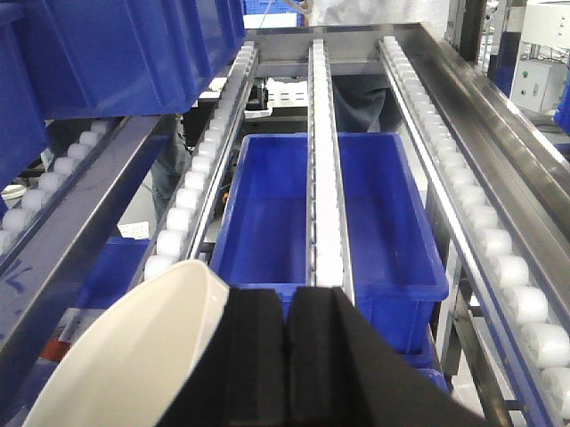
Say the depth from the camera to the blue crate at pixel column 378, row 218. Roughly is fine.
90 centimeters
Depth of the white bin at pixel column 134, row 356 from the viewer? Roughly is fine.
27 centimeters
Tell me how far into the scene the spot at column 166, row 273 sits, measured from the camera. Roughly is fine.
27 centimeters
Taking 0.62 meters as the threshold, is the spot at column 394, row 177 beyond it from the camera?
yes
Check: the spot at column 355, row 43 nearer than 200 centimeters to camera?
yes
